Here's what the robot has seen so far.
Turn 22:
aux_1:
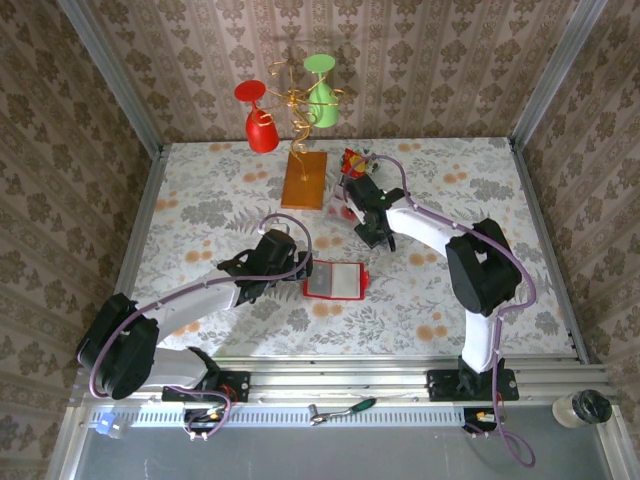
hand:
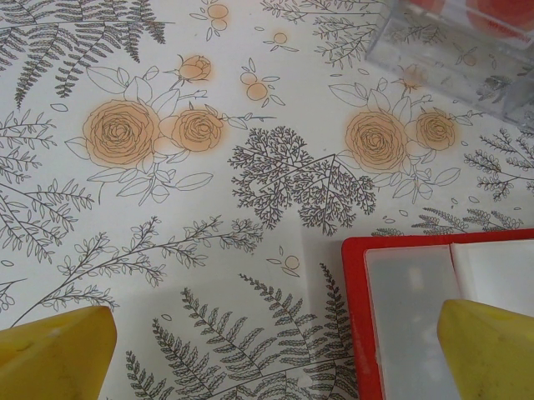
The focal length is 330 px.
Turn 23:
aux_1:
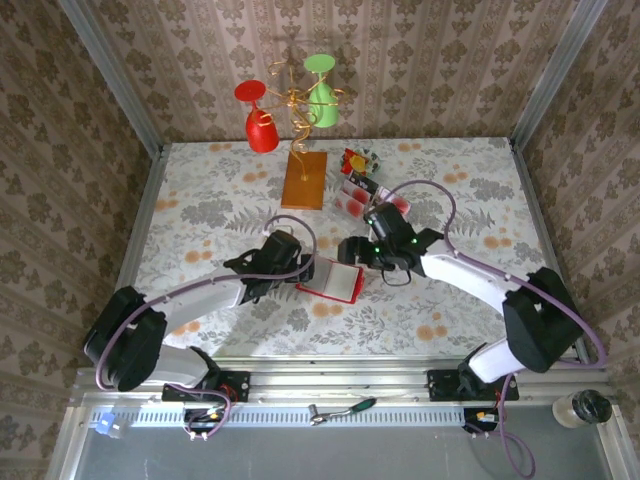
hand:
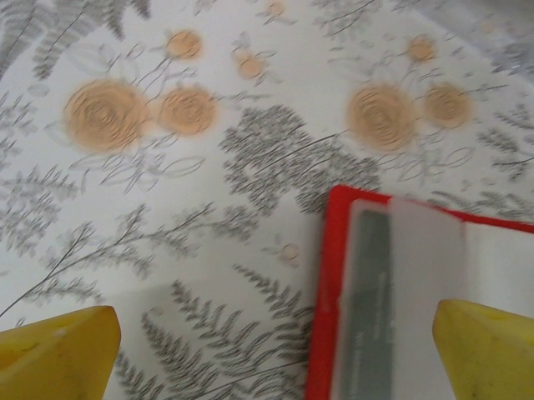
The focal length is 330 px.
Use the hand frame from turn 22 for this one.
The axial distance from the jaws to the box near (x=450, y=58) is 17.2 centimetres.
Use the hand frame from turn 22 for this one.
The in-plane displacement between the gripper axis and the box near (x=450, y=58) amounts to 12.2 centimetres to the right and 6.3 centimetres up.
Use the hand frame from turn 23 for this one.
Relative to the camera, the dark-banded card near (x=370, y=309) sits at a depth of 15.4 centimetres.
